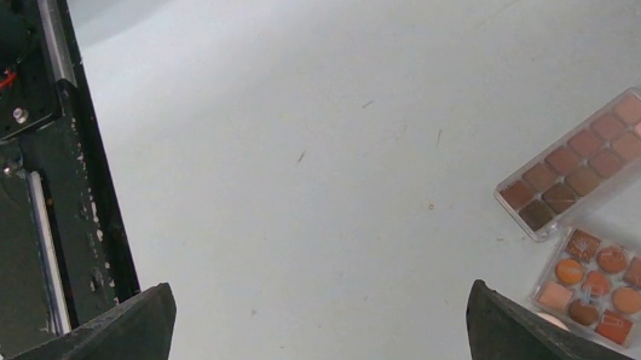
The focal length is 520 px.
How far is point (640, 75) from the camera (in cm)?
39.4
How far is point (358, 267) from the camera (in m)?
0.40
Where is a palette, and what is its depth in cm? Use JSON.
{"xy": [627, 135], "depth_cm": 38.2}
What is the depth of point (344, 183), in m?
0.42
